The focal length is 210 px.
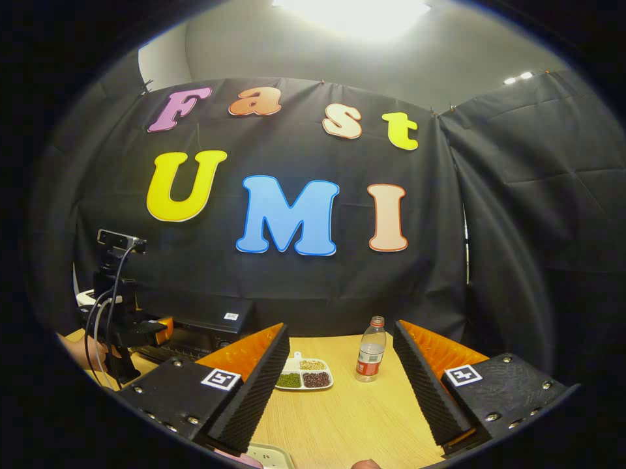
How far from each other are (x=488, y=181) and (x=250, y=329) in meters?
1.086

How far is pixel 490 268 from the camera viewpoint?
0.612 m

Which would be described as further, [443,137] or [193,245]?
[443,137]

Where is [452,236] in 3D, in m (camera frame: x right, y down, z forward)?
(0.601, 0.008, 0.760)

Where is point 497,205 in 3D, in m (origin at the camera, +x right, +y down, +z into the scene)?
(0.760, -0.147, 0.605)

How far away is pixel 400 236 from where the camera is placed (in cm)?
74.4

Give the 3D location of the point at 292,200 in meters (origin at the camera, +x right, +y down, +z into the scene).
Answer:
(-0.071, -0.130, 0.691)

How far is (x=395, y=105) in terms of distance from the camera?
866 millimetres

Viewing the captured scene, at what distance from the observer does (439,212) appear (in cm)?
77.9

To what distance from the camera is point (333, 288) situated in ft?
2.259

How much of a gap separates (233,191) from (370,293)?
0.630 m

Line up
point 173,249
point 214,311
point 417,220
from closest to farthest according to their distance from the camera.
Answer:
point 214,311 → point 173,249 → point 417,220

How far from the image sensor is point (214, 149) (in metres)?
0.668

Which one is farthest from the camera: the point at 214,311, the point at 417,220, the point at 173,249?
the point at 417,220

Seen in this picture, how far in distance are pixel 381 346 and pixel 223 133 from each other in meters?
0.946

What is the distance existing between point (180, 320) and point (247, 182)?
0.525 metres

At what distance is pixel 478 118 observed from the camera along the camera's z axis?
0.638 m

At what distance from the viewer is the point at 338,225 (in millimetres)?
711

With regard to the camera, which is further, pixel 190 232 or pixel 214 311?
pixel 190 232

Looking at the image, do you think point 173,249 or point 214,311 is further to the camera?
point 173,249

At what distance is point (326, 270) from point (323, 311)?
0.166 metres

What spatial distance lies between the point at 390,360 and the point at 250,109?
1173 mm

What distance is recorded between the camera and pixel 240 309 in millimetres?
489
